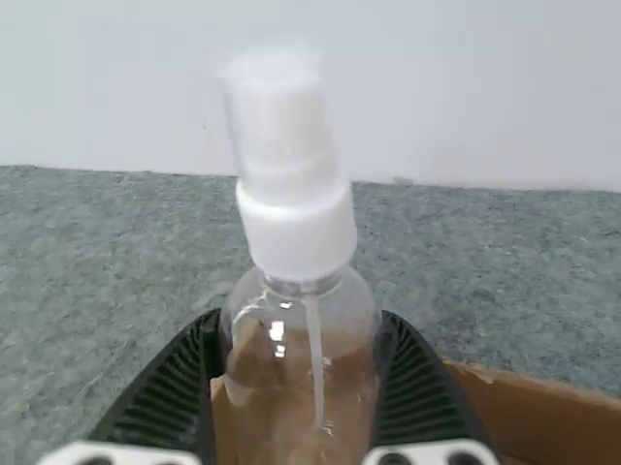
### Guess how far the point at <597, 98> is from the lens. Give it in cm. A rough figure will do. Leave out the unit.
28

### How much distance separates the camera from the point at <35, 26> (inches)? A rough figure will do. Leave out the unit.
12

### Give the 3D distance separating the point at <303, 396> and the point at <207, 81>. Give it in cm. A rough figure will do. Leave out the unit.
26

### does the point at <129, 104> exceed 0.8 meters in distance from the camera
No

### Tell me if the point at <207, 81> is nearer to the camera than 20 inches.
Yes

